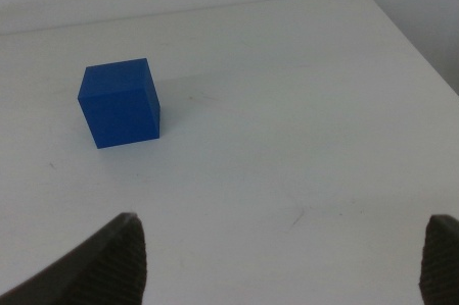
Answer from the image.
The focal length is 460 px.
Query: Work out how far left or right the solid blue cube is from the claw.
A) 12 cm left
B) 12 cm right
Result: A)
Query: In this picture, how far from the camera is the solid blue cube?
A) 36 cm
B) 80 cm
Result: A)
